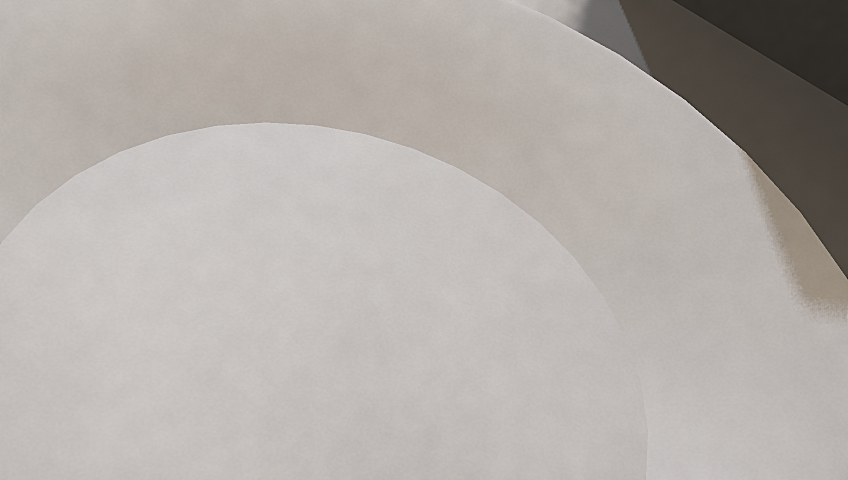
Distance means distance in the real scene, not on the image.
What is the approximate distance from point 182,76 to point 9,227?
61mm

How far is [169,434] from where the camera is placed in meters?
0.223

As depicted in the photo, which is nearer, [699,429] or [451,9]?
[699,429]

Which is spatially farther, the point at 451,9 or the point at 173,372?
the point at 451,9

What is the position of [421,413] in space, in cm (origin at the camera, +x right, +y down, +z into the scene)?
(-0.1, 3.6, 24.0)

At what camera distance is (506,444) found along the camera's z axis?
0.787 ft

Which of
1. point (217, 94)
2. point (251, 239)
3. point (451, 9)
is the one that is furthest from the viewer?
point (451, 9)

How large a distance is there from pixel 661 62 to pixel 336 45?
0.109m

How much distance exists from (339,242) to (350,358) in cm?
3.3

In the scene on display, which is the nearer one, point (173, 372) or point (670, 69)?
point (173, 372)

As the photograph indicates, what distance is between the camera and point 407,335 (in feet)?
0.830

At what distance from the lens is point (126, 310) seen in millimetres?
240

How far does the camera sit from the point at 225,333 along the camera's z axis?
0.793 ft

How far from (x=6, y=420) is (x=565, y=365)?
4.67 inches

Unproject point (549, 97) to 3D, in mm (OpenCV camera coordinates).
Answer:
(33, -38, 304)

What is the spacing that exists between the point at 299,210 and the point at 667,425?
97 mm

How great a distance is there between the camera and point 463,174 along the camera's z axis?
0.292 m

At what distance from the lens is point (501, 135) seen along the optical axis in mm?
298

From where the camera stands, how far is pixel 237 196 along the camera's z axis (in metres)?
0.268

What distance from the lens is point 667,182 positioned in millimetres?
292

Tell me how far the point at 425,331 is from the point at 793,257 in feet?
0.307

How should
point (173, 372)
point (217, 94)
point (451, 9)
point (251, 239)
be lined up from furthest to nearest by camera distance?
1. point (451, 9)
2. point (217, 94)
3. point (251, 239)
4. point (173, 372)

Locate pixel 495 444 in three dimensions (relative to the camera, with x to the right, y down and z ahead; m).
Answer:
(0.015, 0.043, 0.239)
